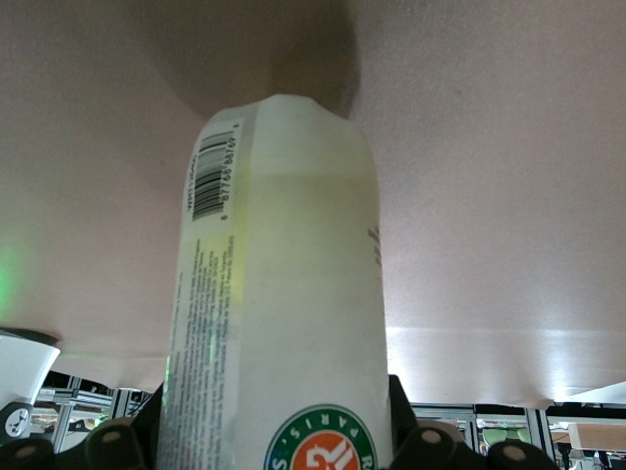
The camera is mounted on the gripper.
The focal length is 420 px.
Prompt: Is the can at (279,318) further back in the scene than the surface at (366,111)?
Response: no

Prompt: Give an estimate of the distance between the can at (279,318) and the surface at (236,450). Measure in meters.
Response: 0.034m

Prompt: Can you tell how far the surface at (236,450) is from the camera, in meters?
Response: 0.100m

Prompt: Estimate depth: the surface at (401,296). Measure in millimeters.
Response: 388mm

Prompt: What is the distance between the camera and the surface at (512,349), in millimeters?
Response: 557mm

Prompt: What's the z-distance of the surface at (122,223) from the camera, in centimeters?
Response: 28.5cm

